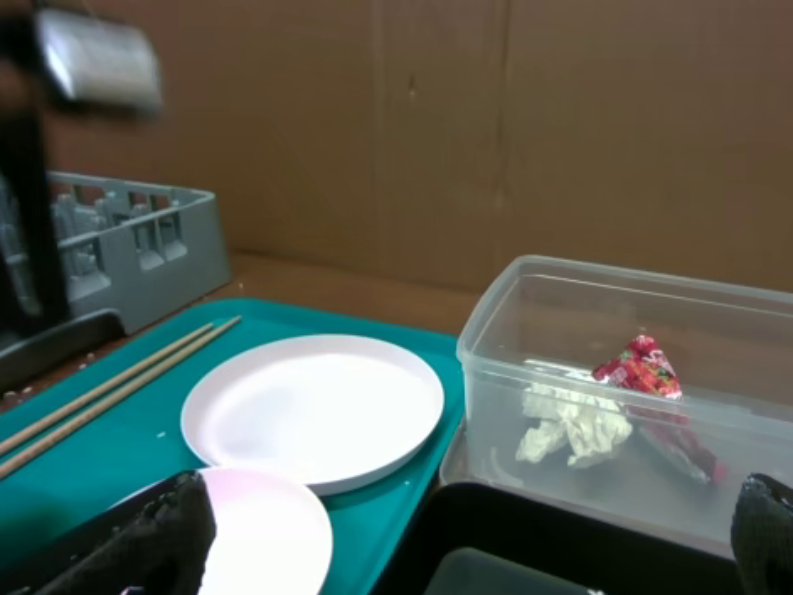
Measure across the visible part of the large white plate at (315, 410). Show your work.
Actual size ≈ 17.9 cm
Opposite edges: (182, 415), (440, 415)
Size in the image = 440 - 182 = 258 px
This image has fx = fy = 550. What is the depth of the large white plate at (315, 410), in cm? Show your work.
Depth = focal length · actual size / size in the image = 550 · 17.9 / 258 = 38.2 cm
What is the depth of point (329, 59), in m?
0.602
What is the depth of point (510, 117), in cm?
56.7
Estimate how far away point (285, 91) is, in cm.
63.4
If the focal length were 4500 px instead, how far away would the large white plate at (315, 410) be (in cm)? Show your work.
Depth = focal length · actual size / size in the image = 4500 · 17.9 / 258 = 312.2 cm
